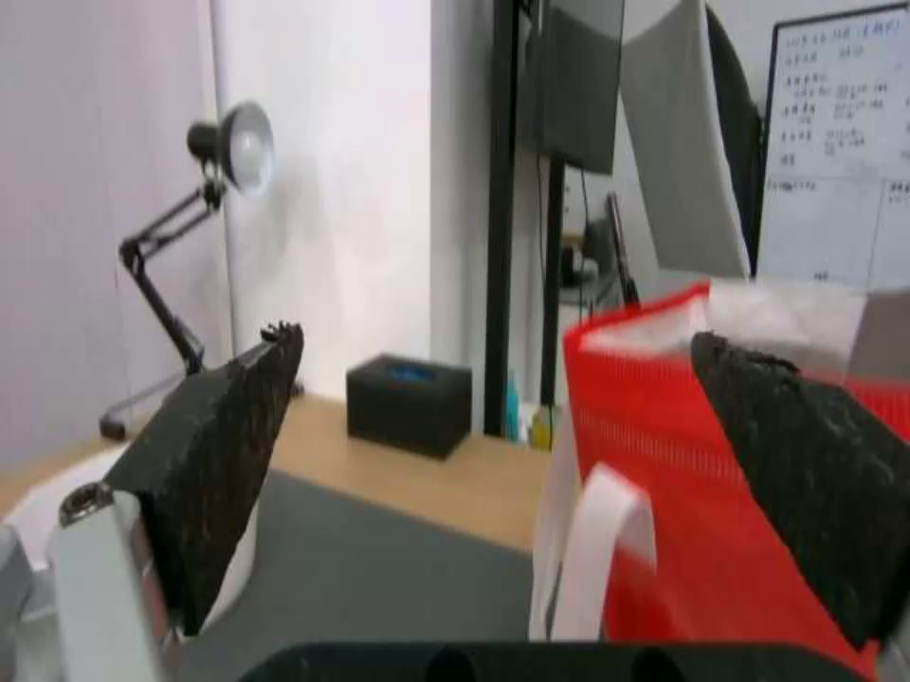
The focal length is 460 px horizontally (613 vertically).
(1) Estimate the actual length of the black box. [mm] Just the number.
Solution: 225
